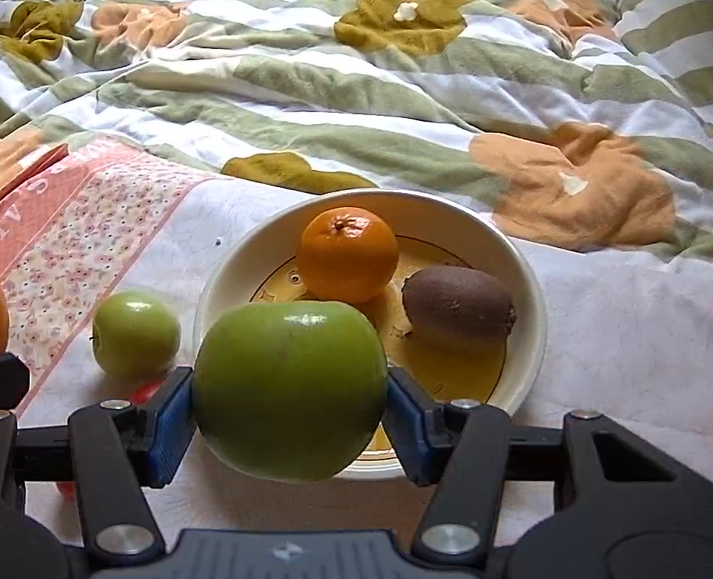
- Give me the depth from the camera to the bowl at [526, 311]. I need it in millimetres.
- 304 mm
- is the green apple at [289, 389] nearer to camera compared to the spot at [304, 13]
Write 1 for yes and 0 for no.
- 1
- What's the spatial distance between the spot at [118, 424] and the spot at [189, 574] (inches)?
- 2.1 in
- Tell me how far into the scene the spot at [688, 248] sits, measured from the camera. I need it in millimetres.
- 588 mm
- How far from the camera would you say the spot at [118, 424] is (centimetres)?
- 9.7 cm
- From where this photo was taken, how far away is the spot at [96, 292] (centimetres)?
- 37.3 cm
